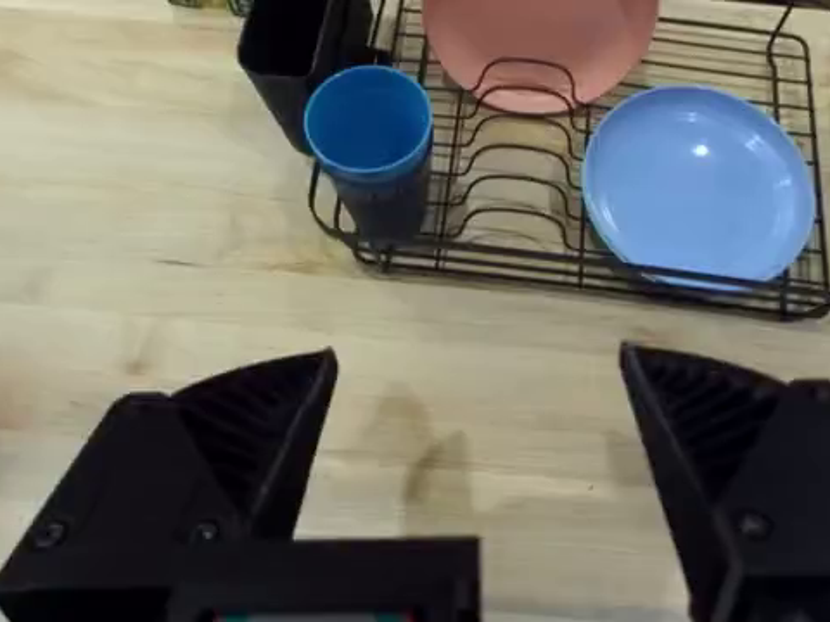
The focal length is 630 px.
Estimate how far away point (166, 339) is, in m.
0.472
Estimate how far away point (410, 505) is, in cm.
43.9
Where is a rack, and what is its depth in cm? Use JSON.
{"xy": [505, 232], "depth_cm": 51.0}
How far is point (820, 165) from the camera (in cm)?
54.4
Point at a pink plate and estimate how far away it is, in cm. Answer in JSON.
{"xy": [587, 35], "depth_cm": 50.3}
